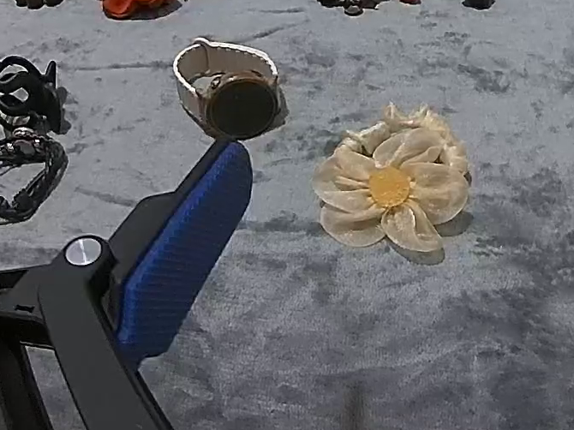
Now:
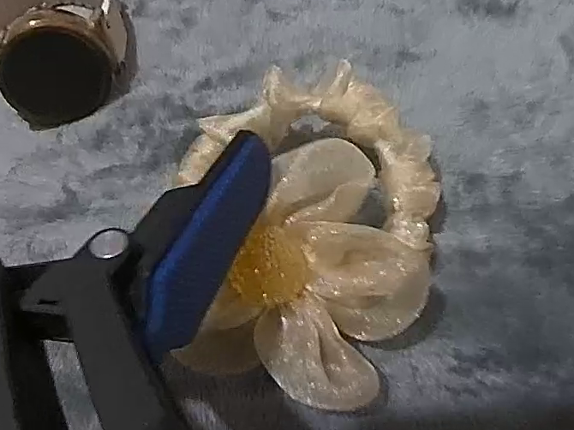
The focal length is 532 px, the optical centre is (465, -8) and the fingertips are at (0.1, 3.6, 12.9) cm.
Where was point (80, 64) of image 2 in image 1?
[262, 104]
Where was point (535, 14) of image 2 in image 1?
[518, 92]
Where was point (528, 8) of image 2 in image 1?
[514, 88]
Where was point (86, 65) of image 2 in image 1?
[265, 105]
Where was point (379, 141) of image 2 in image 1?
[440, 138]
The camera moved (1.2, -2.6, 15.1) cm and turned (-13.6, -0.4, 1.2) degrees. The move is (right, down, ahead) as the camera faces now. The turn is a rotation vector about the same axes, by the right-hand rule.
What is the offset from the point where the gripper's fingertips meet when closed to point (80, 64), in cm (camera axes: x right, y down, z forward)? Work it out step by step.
Same point in image 1: (262, 104)
Lens distortion: too large to triangulate
Depth ≈ 13.7 cm
Right of the camera ≈ -12.4 cm
Down from the camera ≈ 2.3 cm
From the fingertips = (right, down, depth) − fingertips = (-12.4, 2.3, 13.7) − (0.1, 3.6, 12.9) = (-12.5, -1.3, 0.8) cm
Between the fingers? no
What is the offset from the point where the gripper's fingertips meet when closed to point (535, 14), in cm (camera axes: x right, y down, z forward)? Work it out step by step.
Same point in image 1: (518, 92)
Lens distortion: small
With the camera's turn undone = (518, 92) rotated by (13.6, 0.4, -1.2) degrees = (522, -37)
Shift in y = -37 − 14 = -51 px
Pixels from centre = -37 − (-8) = -29 px
Depth = (focal length × move down − pixels from centre × move ahead) ÷ shift = (532 × (-2.6) − (-29) × 15.1) ÷ (-51) = (-1383.2 − (-437.9)) ÷ (-51) = -945.3 ÷ (-51) = 18.5 cm
Right of the camera = (x − centre x) × depth ÷ focal length = (535 − 465) × 18.5 ÷ 532 = 2.4 cm
Down from the camera = (y − centre y) × depth ÷ focal length = (14 − (-8)) × 18.5 ÷ 532 = 0.8 cm
From the fingertips = (right, down, depth) − fingertips = (2.4, 0.8, 18.5) − (0.1, 3.6, 12.9) = (2.3, -2.8, 5.6) cm
Between the fingers? no
